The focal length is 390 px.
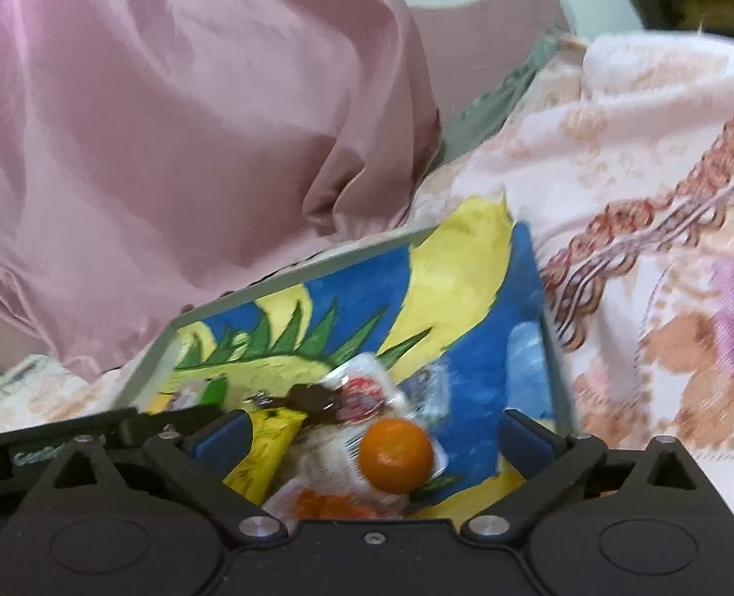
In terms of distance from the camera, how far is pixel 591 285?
17.9 cm

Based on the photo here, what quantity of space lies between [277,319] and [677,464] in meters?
0.313

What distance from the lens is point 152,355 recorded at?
35.6 centimetres

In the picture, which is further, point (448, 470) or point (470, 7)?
point (470, 7)

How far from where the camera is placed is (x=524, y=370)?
0.164m

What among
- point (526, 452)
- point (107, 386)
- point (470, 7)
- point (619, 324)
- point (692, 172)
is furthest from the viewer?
point (470, 7)

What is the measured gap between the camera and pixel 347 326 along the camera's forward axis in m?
0.290

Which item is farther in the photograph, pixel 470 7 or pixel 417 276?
pixel 470 7

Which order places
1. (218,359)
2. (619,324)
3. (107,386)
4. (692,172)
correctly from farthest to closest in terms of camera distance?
(107,386)
(218,359)
(692,172)
(619,324)

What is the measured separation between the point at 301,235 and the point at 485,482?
0.501m

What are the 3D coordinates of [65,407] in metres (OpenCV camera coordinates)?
(-0.384, 0.132, 0.375)

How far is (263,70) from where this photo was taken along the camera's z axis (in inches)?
16.04

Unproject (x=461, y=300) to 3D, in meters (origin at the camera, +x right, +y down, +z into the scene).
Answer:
(0.061, 0.002, 0.249)

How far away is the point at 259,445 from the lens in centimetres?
18.5

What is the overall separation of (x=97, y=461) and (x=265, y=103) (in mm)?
459

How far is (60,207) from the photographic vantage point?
0.501 metres

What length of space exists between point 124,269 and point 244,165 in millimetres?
286

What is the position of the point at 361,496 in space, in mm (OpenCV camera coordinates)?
(-3, 93, 168)

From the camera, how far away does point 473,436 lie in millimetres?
169

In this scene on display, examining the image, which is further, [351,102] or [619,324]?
[351,102]

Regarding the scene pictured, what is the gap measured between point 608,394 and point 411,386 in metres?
0.107

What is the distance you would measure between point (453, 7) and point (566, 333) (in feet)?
1.943

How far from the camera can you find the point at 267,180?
0.501 m
